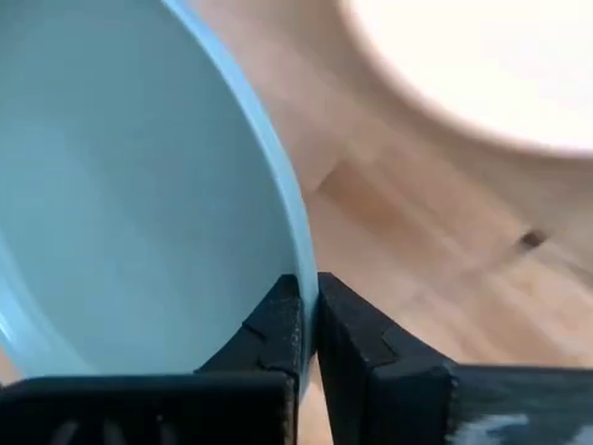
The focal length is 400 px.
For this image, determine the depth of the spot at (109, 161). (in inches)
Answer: 5.9
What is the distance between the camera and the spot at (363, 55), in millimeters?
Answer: 326
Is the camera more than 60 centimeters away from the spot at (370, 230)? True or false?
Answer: False.
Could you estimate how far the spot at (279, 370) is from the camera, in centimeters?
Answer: 6.0
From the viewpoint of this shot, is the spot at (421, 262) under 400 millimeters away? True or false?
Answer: True.
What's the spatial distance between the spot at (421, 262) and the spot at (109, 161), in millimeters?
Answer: 255
